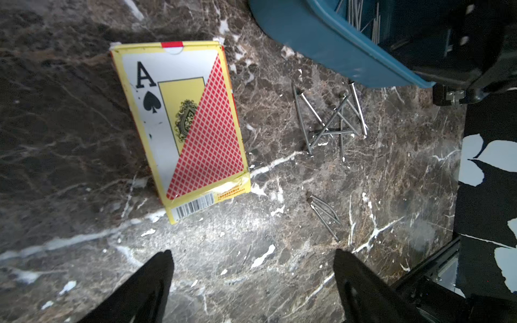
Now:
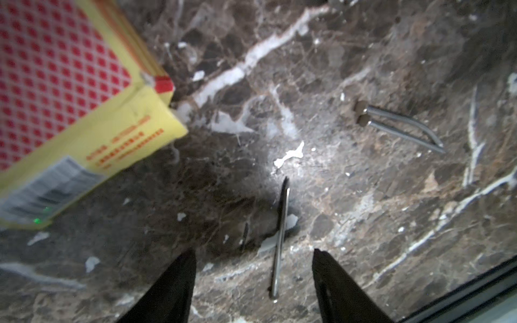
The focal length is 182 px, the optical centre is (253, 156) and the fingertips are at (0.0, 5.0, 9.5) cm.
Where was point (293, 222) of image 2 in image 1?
[272, 250]
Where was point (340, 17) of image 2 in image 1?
[305, 156]
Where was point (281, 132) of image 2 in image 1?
[277, 198]
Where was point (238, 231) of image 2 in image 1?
[246, 250]
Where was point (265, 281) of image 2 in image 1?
[250, 290]
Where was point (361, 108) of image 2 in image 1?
[309, 194]
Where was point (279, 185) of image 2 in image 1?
[270, 226]
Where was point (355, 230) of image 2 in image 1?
[299, 262]
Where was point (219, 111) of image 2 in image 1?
[255, 183]
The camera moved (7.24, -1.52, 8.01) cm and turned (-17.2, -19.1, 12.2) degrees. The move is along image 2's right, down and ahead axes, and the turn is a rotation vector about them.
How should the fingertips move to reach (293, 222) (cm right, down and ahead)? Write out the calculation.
In image 1: (272, 250)
Lens distortion: small
With the camera's turn undone = (272, 250) rotated by (17.2, 19.1, -12.2) degrees = (347, 182)
Parallax in x = 347 − 293 = 54 px
Pixels from centre = 347 − 253 = 94 px
Depth = (focal length × move right − pixels from centre × move ahead) / parallax = (182 × 7.24 − 94 × 8.01) / 54 = (1317.68 − 752.94) / 54 = 564.74 / 54 = 10.5 cm
Right of the camera ≈ 2.3 cm
Down from the camera ≈ 3.6 cm
Offset = (right, down, depth) − fingertips = (2.3, 3.6, 10.5) − (0.0, 5.0, 9.5) = (2.3, -1.4, 1.0) cm
Between the fingers? no
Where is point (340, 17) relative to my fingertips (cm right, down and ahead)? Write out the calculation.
In image 1: (305, 156)
Lens distortion: small, but non-square pixels can throw off triangulation
Estimated depth ≈ 8.2 cm
Right of the camera ≈ 3.9 cm
Down from the camera ≈ -5.9 cm
Offset = (right, down, depth) − fingertips = (3.9, -5.9, 8.2) − (0.0, 5.0, 9.5) = (3.9, -10.9, -1.3) cm
Between the fingers? no
